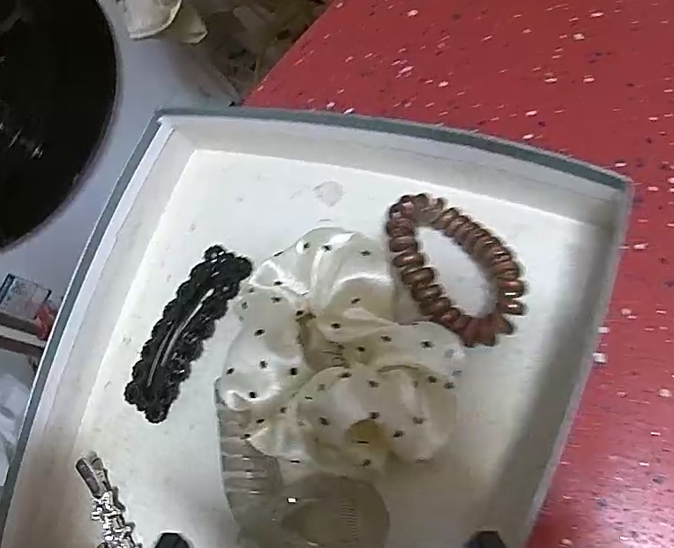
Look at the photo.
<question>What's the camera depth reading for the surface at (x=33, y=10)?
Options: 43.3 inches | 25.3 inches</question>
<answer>25.3 inches</answer>
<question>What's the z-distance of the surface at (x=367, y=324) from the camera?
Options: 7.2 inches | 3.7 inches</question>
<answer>7.2 inches</answer>
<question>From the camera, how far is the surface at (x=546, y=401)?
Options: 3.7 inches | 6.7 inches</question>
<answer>6.7 inches</answer>
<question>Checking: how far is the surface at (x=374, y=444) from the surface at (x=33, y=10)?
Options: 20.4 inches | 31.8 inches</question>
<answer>31.8 inches</answer>
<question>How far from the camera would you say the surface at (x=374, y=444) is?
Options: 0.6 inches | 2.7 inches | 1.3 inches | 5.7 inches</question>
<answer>5.7 inches</answer>
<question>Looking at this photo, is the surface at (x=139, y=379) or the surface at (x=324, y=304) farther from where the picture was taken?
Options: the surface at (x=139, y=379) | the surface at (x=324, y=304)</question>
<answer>the surface at (x=139, y=379)</answer>
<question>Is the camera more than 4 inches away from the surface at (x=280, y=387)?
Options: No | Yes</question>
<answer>Yes</answer>
